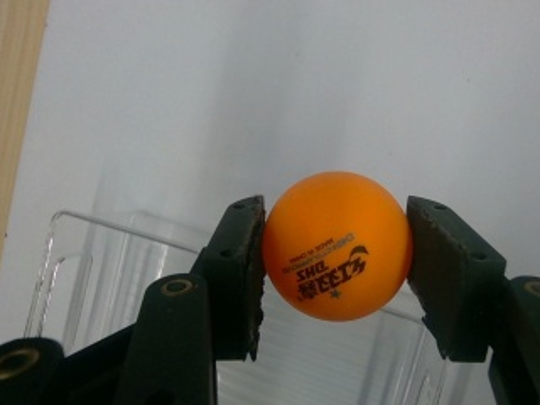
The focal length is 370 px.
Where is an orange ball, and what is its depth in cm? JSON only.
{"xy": [336, 243], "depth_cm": 7.3}
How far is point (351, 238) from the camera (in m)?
0.074
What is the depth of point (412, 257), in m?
0.089
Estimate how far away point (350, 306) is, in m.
0.076
